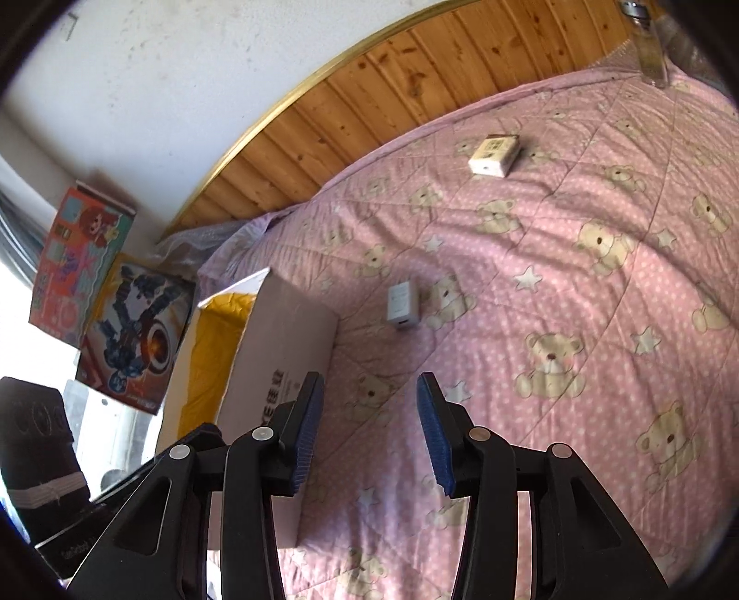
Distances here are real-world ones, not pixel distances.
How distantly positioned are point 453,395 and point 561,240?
185 mm

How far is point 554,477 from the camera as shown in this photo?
54mm

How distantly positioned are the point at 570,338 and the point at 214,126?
0.741 meters

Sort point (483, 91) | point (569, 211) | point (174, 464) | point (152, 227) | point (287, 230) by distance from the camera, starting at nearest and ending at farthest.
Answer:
1. point (174, 464)
2. point (569, 211)
3. point (483, 91)
4. point (287, 230)
5. point (152, 227)

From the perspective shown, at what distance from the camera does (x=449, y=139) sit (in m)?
0.431

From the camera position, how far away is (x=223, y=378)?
1.429 ft

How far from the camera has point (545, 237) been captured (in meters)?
0.241

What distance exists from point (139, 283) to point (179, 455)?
917 mm

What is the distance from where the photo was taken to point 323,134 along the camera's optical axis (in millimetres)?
517

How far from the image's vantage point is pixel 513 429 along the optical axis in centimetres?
18.5

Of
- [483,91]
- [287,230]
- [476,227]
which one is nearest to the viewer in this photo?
[476,227]

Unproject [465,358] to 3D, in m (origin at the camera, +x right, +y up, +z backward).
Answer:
(0.090, -0.048, -0.243)

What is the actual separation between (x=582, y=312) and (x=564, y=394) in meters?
0.072

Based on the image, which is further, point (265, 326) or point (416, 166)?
point (416, 166)

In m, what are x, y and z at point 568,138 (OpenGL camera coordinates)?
(0.281, 0.233, -0.268)

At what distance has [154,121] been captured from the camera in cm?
44.6

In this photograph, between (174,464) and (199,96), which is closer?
(174,464)

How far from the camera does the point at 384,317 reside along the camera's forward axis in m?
0.328

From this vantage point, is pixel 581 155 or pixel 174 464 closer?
pixel 174 464

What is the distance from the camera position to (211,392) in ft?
1.352

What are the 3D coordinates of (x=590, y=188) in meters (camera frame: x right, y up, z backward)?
(0.250, 0.130, -0.223)

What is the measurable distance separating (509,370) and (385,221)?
0.288m

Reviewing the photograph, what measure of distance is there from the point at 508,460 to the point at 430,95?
57.3cm
